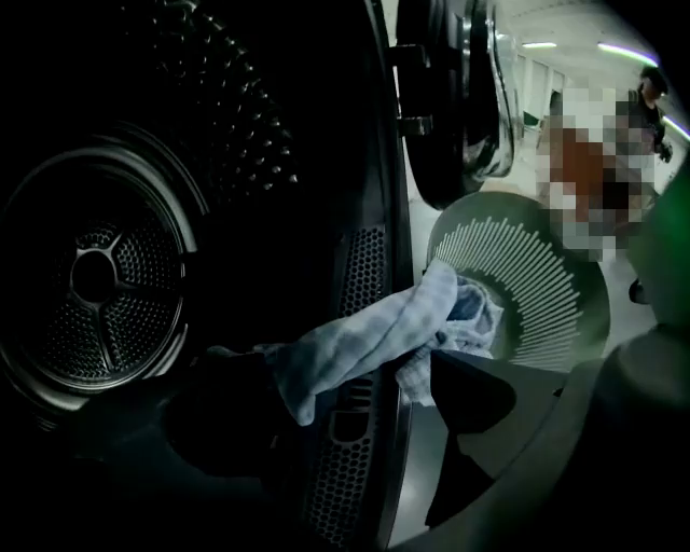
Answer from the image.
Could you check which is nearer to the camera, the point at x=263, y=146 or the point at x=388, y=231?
the point at x=388, y=231
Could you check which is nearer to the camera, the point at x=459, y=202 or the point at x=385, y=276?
the point at x=385, y=276
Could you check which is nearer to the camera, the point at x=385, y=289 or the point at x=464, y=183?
the point at x=385, y=289
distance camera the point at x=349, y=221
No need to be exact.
17 cm
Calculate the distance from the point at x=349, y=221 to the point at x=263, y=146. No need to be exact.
22 cm
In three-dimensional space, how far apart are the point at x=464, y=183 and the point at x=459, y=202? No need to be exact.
4 cm
